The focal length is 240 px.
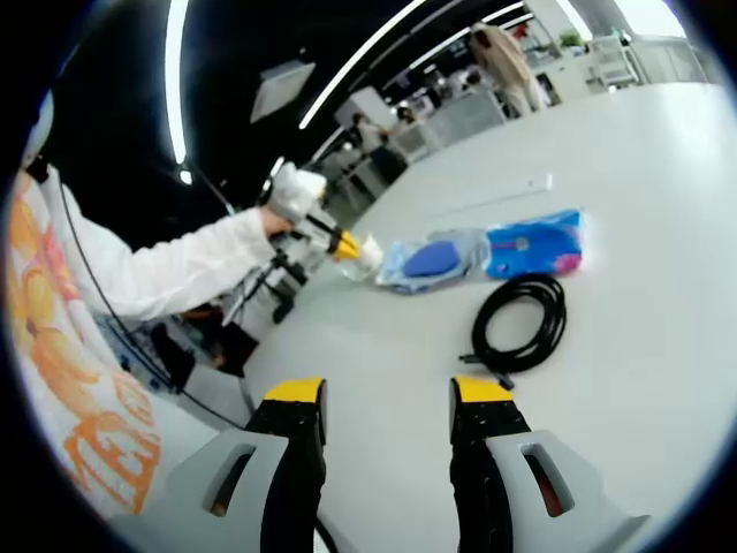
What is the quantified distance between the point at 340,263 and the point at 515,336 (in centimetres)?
39.0

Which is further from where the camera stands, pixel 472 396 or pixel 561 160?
pixel 561 160

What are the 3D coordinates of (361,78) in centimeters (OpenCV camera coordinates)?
(-37.3, -334.3, 331.1)

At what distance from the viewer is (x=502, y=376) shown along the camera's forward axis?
0.178m

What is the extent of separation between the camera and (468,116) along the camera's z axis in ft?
2.969

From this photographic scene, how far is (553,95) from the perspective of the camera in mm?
1703

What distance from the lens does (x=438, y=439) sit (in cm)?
17.9

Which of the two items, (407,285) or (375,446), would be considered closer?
(375,446)

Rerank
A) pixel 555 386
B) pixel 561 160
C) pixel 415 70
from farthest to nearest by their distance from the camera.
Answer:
pixel 415 70
pixel 561 160
pixel 555 386

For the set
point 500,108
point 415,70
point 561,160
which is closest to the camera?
point 561,160

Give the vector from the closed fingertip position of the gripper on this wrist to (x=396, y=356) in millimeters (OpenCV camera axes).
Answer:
(7, 56, 172)

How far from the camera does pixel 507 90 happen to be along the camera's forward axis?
1.759 m

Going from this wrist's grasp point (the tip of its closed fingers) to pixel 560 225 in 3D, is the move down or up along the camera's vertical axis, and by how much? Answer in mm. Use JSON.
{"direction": "up", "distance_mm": 107}

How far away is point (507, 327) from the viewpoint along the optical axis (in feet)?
0.732

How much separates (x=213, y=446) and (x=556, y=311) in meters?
0.248

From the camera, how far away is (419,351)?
0.282m

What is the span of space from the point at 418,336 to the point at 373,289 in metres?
0.189

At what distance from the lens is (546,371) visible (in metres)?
0.161

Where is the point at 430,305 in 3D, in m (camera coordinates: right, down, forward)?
(0.066, 0.050, 0.332)

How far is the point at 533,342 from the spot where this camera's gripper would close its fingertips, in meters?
0.130

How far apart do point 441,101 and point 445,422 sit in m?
3.830

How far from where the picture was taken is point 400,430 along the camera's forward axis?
0.211 metres

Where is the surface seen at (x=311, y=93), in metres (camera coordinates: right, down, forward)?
(-1.246, -3.096, 3.353)

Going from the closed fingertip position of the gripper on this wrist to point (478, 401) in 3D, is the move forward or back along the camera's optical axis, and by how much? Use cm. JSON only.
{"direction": "back", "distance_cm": 4.8}

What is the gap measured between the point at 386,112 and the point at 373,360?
4186 millimetres

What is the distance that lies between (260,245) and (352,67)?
448.5 cm
